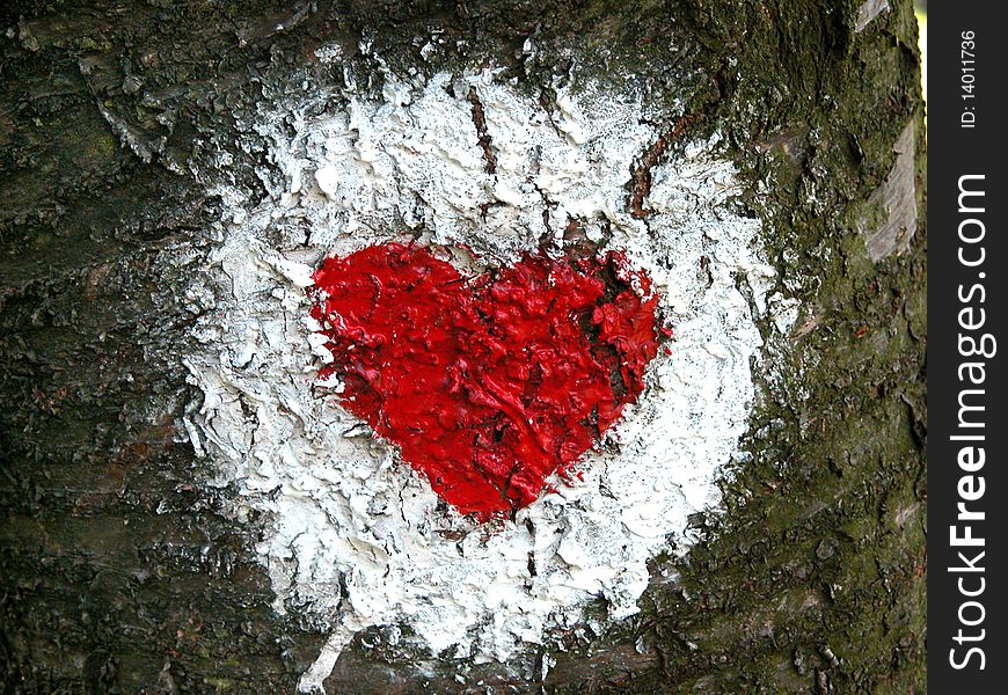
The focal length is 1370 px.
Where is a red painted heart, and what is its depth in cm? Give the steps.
Location: (487, 361)
Edges: (327, 344), (640, 375)
Apparent size = √((640 - 327)² + (375 - 344)²) = 315 px
Real size ≈ 8.0 cm
Depth = focal length · real size / apparent size = 1370 · 8.0 / 315 = 34.8 cm
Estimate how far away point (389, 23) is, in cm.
33.5
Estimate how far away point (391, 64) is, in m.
0.338
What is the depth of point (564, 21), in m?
0.337
